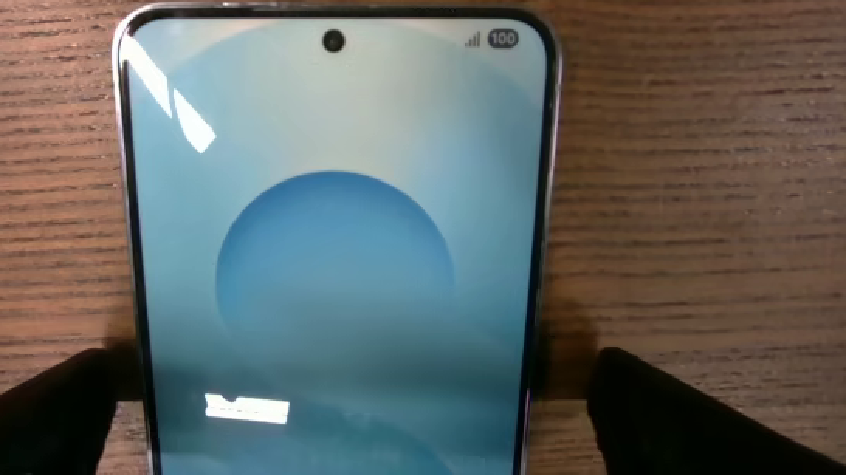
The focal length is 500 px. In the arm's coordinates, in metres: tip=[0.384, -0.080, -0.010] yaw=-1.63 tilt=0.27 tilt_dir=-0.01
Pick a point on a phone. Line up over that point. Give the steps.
Phone: at (337, 129)
Where the gripper would land: (352, 375)
Gap right in the image ≈ -0.003 m
Gap up in the image ≈ 0.047 m
Image right, in the arm's axes = (cos(yaw), sin(yaw)) = (cos(-1.63), sin(-1.63)) = (-0.059, -0.998)
Image up, in the arm's axes = (-sin(yaw), cos(yaw)) = (0.998, -0.059)
Move = gap right * image right + gap up * image up = -0.003 * (-0.059, -0.998) + 0.047 * (0.998, -0.059) = (0.047, 0.000) m
New position = tip + move = (0.384, -0.080) + (0.047, 0.000) = (0.431, -0.080) m
Distance to move = sqrt(0.047^2 + 0.000^2) = 0.047 m
Lined up to begin with (within 0.02 m)? 0.047 >= 0.02, so no
